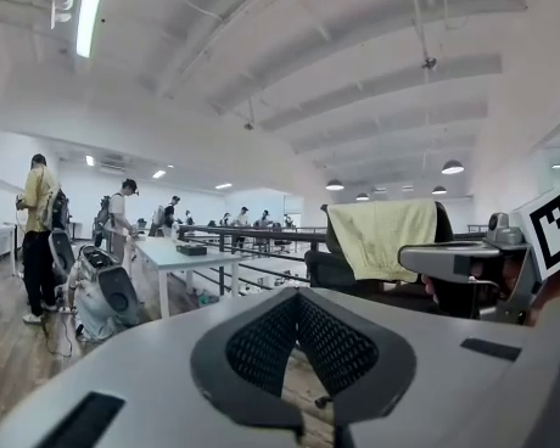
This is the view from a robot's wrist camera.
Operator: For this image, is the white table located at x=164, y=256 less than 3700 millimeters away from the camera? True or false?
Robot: True.
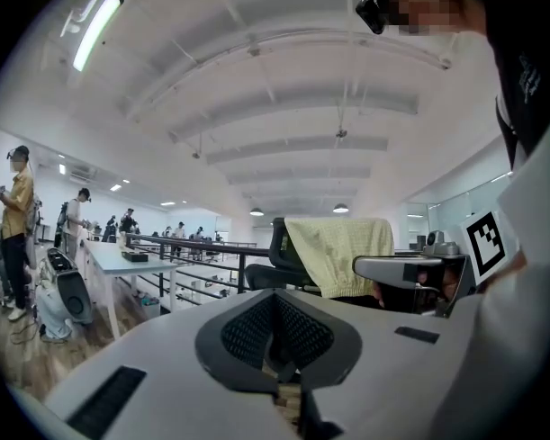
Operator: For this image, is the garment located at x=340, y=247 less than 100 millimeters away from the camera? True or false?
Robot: False.
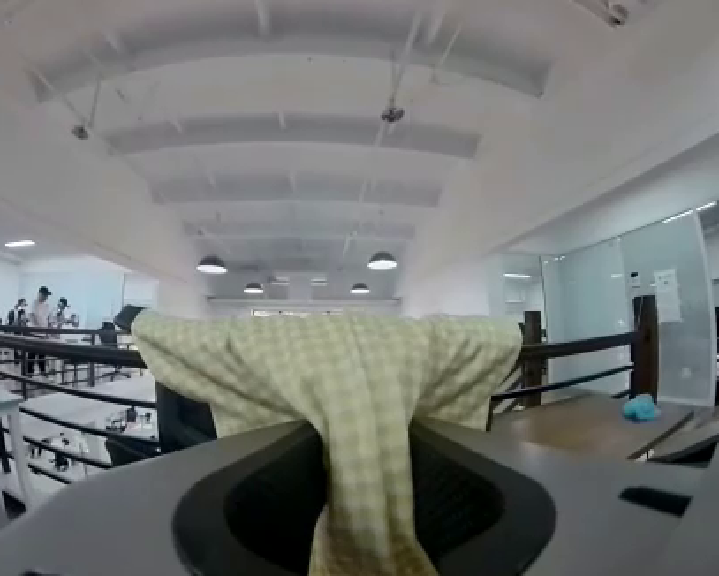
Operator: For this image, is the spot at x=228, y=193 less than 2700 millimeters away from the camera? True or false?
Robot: False.
